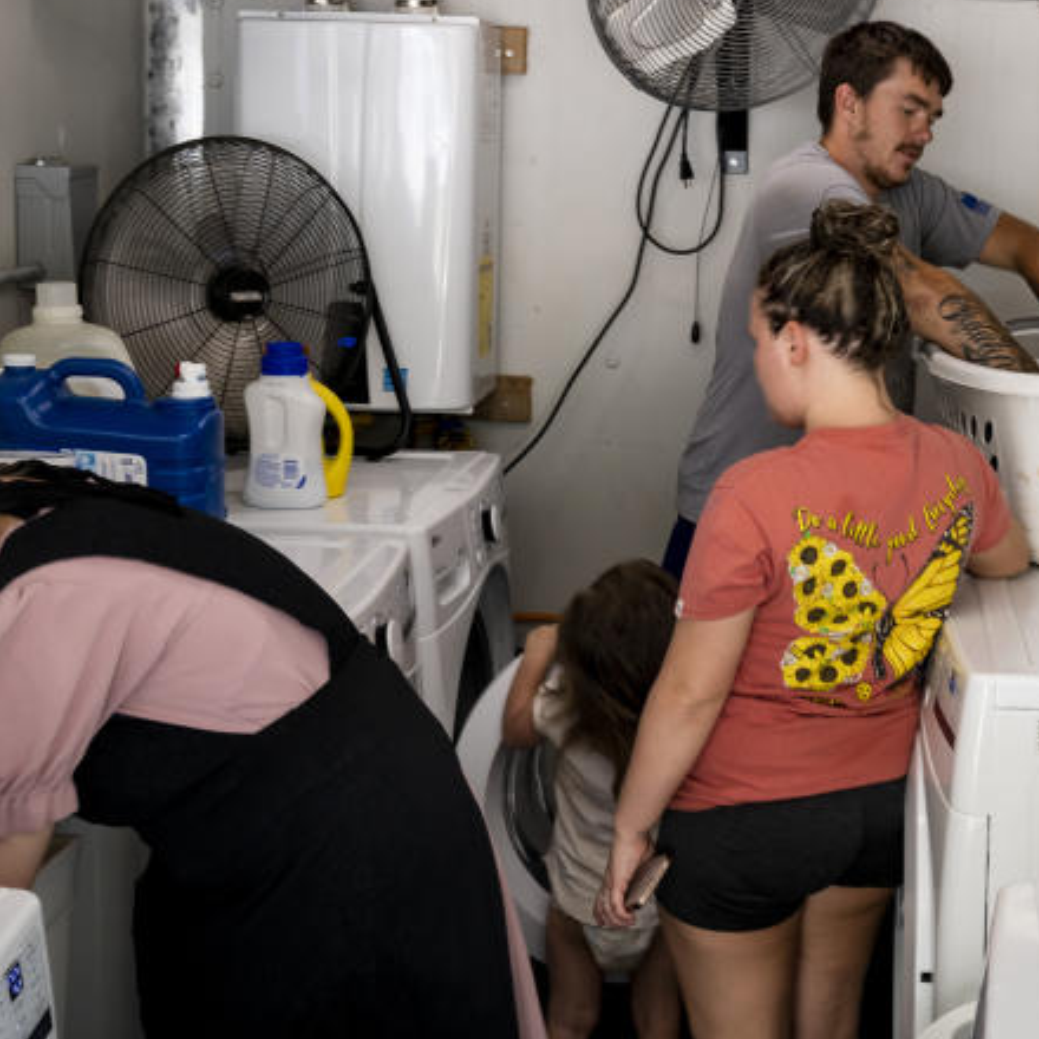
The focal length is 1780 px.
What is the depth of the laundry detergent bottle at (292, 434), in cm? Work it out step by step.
Edge pixels: (298, 342), (298, 509)
Actual span ≈ 28.6 cm
Span in the image = 509 - 342 = 167 px
Distance = focal length · actual span / span in the image = 1780 · 28.6 / 167 = 304.8 cm
